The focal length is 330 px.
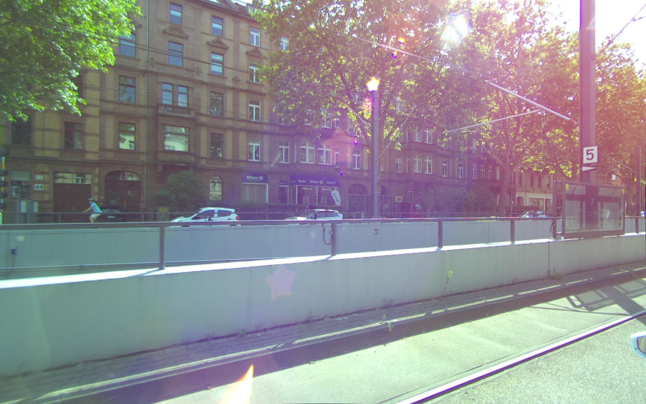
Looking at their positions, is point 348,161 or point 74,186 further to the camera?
point 348,161

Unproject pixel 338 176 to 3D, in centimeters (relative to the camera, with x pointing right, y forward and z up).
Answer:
(142, 3707, 303)

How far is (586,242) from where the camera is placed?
763 cm

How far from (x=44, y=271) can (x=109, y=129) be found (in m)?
21.3

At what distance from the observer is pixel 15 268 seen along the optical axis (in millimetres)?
8543

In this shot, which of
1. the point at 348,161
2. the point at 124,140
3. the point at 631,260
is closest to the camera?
the point at 631,260

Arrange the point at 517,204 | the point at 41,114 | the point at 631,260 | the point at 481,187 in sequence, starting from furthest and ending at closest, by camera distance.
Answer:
the point at 517,204 > the point at 481,187 > the point at 41,114 > the point at 631,260

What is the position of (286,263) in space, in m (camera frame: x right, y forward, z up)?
(-1.46, 12.41, -2.14)

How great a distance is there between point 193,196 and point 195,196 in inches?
18.5

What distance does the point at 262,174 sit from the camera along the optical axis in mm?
32747

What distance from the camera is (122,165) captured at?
26.7 metres

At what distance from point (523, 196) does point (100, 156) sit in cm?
5956

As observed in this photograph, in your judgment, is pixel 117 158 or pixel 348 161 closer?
pixel 117 158

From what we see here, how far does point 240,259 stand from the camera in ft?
37.5

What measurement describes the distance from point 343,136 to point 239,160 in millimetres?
12335

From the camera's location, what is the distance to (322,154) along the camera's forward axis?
3482 centimetres

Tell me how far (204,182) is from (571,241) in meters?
28.1

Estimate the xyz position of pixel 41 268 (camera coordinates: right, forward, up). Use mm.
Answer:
(-7549, 8793, -1642)

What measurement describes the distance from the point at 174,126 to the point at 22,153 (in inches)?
401

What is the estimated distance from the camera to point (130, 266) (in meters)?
9.83

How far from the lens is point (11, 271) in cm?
849

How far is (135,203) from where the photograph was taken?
27.5m

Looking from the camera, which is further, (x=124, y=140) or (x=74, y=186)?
(x=124, y=140)
